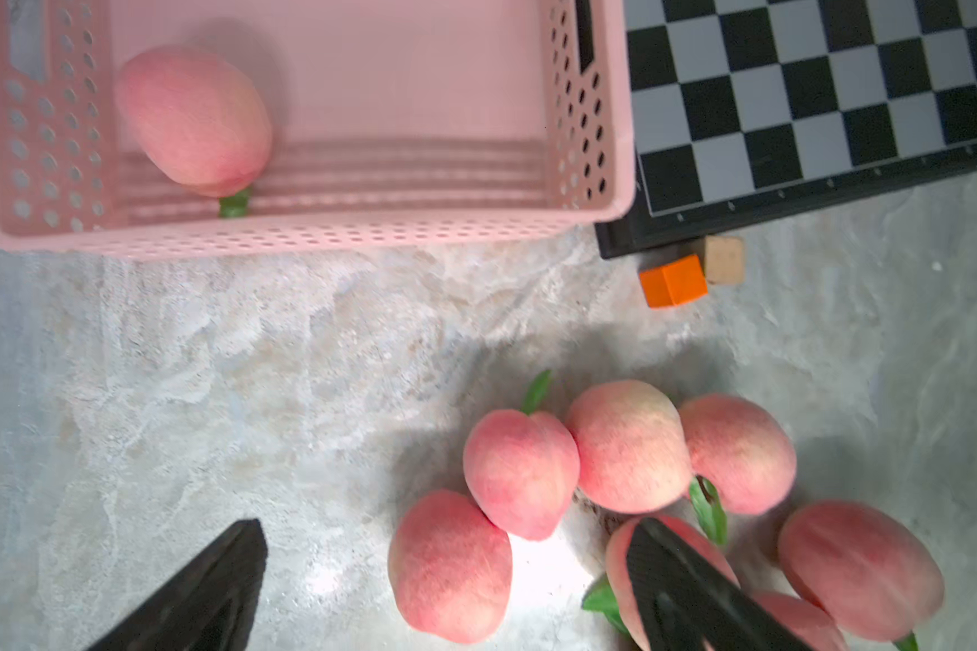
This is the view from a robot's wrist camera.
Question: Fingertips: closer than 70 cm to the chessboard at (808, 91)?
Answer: yes

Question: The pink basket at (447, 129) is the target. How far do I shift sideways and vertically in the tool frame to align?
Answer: 0.4 cm to the right / 8.3 cm up

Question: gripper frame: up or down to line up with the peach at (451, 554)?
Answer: down

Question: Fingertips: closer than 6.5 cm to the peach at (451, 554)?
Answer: no

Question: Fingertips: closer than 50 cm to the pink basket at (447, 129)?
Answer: yes

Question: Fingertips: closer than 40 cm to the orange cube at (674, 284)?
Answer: yes

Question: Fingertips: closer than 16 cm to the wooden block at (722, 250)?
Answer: no

